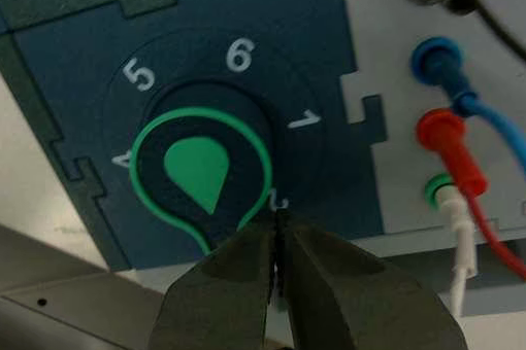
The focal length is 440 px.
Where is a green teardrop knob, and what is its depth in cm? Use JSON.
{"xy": [199, 172], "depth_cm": 12.5}
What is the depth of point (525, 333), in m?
0.29
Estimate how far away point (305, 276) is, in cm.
10.0
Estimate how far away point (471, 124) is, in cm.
13.2
